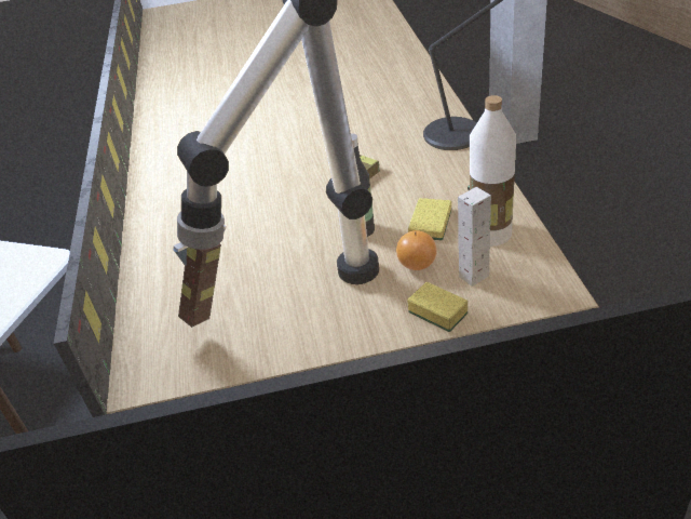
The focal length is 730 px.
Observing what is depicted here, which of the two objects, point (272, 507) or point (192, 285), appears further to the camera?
point (192, 285)

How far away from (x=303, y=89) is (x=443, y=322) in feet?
3.49

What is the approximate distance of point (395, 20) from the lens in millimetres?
2456

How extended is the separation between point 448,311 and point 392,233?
30.6 centimetres

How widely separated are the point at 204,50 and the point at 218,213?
1.39 m

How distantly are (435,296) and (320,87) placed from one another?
437 millimetres

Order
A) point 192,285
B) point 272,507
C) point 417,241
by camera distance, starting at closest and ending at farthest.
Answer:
point 272,507 < point 192,285 < point 417,241

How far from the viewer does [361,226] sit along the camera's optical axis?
138.1 centimetres

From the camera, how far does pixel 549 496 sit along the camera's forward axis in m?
1.06

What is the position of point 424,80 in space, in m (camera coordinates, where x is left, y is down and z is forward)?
(-0.229, -0.515, 2.094)

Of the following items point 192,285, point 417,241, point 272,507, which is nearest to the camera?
point 272,507

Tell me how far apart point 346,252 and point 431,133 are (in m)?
0.55

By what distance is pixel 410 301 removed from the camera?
1.35 metres

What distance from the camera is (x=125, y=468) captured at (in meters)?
0.85

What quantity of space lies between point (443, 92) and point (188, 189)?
0.80 m

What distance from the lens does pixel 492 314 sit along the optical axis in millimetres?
1344

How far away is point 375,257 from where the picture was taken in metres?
1.45

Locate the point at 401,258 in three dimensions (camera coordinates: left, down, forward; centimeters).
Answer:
(-11.0, -0.1, 143.5)

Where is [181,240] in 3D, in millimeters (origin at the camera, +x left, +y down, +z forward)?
(273, -32, 1225)

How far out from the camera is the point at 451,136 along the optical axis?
1.81 metres

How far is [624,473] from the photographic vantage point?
1060 millimetres

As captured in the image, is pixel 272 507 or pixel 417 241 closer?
pixel 272 507

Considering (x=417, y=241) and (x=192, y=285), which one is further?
(x=417, y=241)
